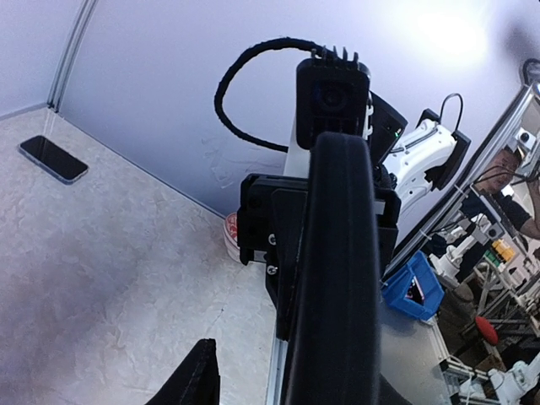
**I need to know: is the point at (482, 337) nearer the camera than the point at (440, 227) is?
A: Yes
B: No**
B

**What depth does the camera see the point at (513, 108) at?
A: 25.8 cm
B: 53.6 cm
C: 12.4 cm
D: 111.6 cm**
B

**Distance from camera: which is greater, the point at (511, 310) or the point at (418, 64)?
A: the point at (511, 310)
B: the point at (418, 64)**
A

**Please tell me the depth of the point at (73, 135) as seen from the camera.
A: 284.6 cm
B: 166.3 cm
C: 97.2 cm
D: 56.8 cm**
D

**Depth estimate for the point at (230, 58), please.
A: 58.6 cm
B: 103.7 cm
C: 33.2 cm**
A

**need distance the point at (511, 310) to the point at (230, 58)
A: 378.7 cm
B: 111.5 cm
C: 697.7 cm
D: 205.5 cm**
A

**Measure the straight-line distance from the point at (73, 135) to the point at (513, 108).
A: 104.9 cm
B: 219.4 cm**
A

